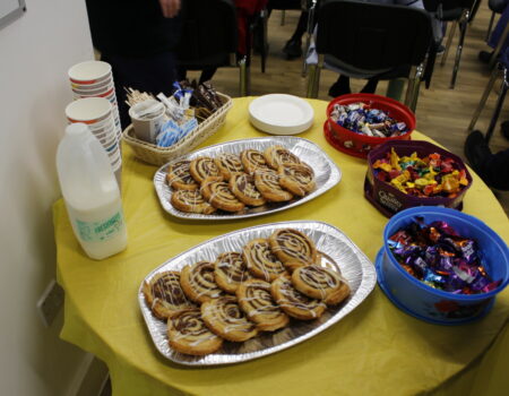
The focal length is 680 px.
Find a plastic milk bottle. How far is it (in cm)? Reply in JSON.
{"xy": [91, 192], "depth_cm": 112.1}
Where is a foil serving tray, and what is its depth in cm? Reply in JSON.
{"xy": [296, 329], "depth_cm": 109.4}
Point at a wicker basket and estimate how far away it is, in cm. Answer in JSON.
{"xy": [181, 145], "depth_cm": 137.3}
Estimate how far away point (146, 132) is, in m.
1.372
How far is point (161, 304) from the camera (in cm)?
110.5
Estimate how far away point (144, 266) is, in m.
1.196
